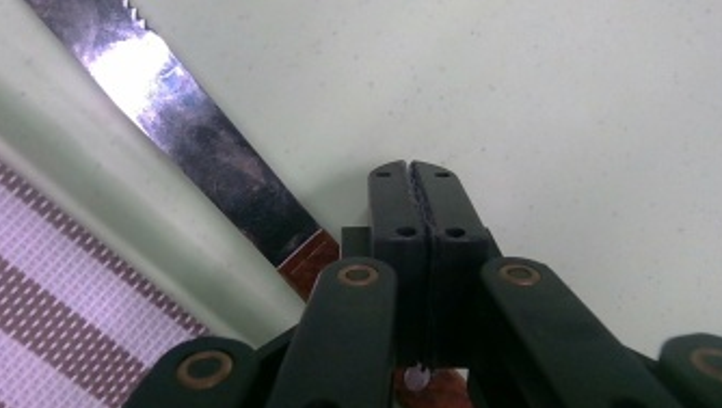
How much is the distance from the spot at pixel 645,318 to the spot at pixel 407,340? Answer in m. Around 0.081 m.
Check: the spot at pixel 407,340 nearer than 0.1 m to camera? Yes.
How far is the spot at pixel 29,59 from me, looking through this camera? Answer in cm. Around 9.3 cm.
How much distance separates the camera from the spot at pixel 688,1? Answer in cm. Around 12.6 cm.
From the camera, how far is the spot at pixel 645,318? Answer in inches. Around 4.9 in.
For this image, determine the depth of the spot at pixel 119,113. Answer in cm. Around 9.7 cm.
